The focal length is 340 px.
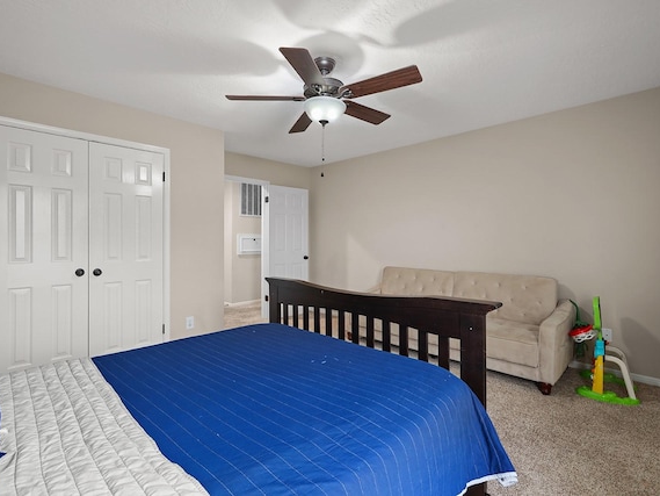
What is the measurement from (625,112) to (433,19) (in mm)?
2166

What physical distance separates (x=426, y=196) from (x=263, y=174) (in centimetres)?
230

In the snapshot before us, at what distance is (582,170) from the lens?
314cm

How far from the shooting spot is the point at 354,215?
5038mm

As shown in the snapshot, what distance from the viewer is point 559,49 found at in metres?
2.20

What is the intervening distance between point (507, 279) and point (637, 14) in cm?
221

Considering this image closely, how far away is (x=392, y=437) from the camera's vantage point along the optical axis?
3.21ft

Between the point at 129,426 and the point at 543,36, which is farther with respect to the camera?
the point at 543,36

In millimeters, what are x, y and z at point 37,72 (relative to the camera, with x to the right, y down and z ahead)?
(-2109, -1263, 2411)

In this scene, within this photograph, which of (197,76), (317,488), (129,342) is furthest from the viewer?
(129,342)

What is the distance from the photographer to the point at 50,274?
264cm

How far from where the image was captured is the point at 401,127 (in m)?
3.64

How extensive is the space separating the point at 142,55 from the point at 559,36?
2598mm

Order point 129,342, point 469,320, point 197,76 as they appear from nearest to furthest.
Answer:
point 469,320, point 197,76, point 129,342

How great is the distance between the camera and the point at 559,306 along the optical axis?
3102mm

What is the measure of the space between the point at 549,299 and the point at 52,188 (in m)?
4.29

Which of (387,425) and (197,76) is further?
(197,76)

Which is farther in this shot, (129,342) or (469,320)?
(129,342)

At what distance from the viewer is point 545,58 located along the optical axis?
7.57 feet

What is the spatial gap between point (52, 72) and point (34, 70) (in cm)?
11

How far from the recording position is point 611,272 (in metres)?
3.01

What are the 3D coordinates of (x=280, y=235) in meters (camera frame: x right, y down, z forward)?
(-0.76, -0.19, 5.13)

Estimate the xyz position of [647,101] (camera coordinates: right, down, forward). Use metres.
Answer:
(2.56, -1.18, 2.83)
